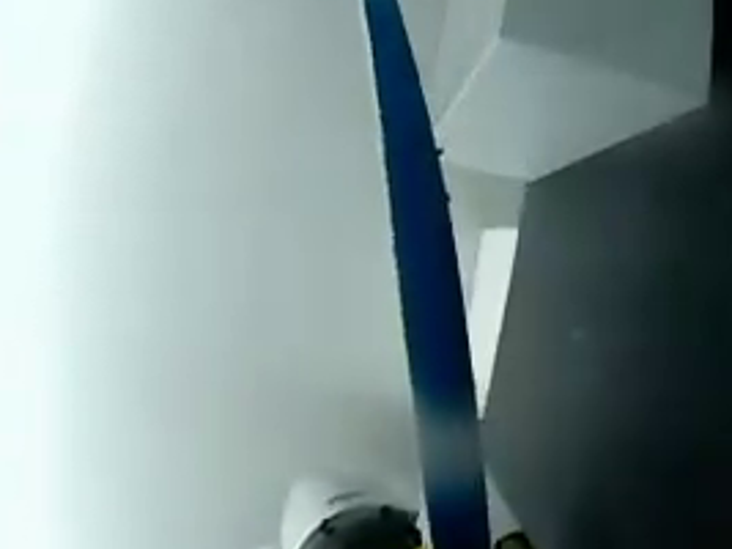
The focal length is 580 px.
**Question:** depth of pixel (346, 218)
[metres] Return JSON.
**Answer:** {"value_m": 1.570}

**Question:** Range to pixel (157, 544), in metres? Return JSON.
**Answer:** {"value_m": 1.611}

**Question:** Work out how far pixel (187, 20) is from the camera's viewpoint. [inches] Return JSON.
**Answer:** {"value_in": 60.4}

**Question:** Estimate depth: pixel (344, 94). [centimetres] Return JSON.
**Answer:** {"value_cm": 155.0}

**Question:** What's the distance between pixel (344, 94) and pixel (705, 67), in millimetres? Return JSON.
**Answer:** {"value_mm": 1321}

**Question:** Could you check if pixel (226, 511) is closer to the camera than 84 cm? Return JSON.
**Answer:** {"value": false}

